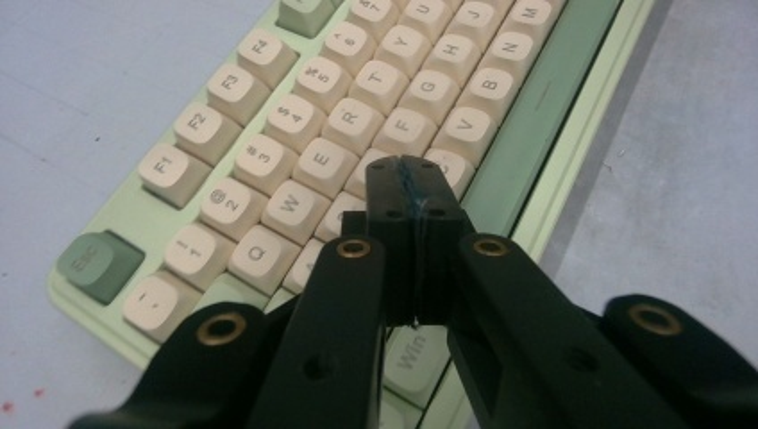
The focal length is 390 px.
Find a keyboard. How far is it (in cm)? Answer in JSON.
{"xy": [258, 152], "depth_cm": 13.2}
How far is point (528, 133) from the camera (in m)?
0.128
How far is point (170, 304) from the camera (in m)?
0.115
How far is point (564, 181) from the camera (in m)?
0.128
